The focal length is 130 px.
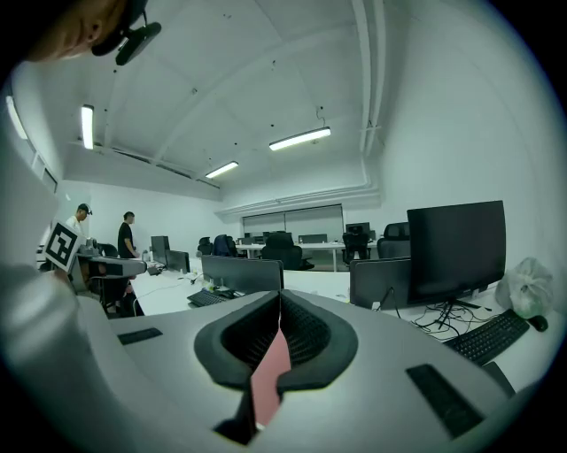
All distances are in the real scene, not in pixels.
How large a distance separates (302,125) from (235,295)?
3.173 m

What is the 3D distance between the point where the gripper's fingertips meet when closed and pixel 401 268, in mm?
639

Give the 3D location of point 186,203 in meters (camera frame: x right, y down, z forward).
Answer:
(-3.189, -0.651, 3.819)

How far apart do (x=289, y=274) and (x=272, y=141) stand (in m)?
3.005

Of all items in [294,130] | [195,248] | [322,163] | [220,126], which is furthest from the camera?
[195,248]

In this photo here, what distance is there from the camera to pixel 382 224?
2877mm

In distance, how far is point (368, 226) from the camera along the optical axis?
290.9cm

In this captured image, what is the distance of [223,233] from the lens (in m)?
5.054

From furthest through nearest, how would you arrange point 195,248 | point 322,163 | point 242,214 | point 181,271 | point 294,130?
point 242,214 > point 195,248 > point 322,163 > point 294,130 > point 181,271

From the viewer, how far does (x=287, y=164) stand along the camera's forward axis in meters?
3.901

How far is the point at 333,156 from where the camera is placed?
331.8cm

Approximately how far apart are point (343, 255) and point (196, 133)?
425.9 cm

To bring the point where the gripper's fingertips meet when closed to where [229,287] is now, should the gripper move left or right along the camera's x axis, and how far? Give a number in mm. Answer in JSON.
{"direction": "left", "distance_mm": 398}

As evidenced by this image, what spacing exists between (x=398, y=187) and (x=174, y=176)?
5.806 meters

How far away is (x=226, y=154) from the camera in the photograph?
3.347 meters

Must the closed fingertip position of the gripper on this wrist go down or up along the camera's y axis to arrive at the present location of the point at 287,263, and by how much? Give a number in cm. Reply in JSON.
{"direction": "down", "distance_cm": 38.5}

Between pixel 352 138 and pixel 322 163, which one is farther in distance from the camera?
pixel 322 163

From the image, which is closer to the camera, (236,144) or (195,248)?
(236,144)

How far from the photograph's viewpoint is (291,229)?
4119mm

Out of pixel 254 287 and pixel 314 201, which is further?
pixel 314 201

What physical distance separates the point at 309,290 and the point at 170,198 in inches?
179.37

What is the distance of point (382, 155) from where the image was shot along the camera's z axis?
2.357 m

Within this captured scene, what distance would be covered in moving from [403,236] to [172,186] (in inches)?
212.39

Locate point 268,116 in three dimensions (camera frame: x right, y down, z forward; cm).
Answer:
(-29.1, -209.9, 220.0)

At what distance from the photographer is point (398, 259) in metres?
0.477

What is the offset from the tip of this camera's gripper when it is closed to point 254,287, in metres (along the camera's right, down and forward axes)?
(-0.180, 0.361, 0.699)

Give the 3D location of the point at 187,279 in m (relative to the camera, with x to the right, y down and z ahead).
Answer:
(-0.951, 0.548, 1.103)
